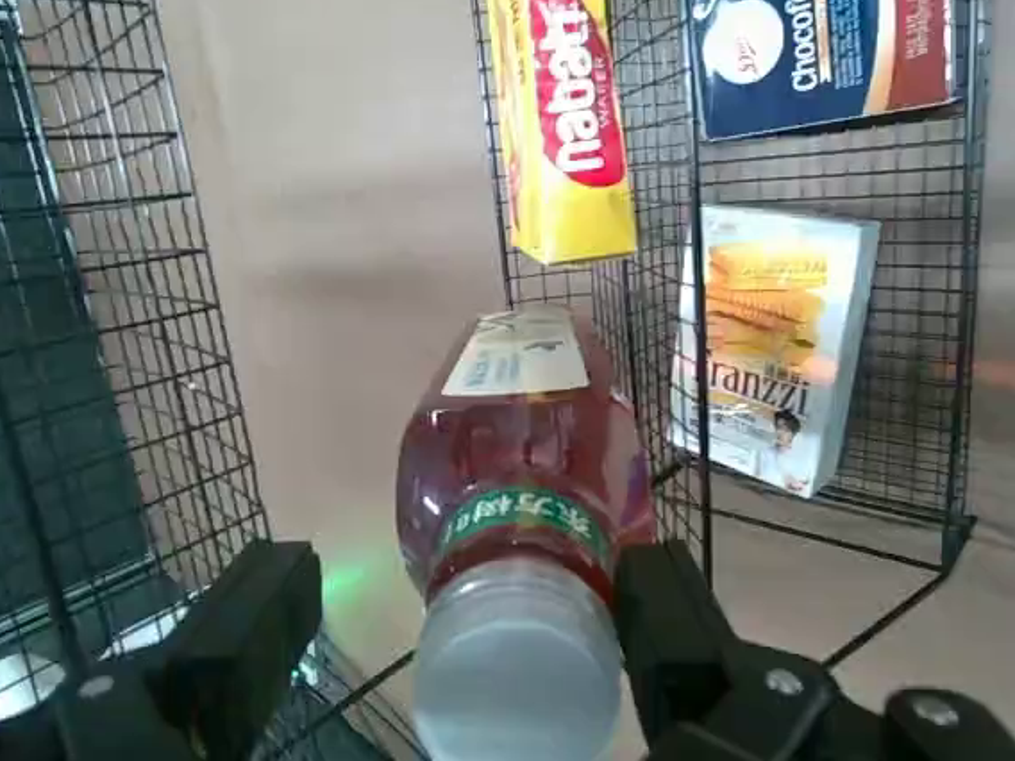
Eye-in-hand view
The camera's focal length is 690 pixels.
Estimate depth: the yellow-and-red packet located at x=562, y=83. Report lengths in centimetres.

24.0

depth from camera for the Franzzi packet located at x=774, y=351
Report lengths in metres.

0.388

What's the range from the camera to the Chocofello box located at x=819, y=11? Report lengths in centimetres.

32.3

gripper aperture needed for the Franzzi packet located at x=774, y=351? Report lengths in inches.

4.0

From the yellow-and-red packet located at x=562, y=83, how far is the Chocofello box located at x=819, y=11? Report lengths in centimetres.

16.5

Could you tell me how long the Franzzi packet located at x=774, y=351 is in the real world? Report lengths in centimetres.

15.6

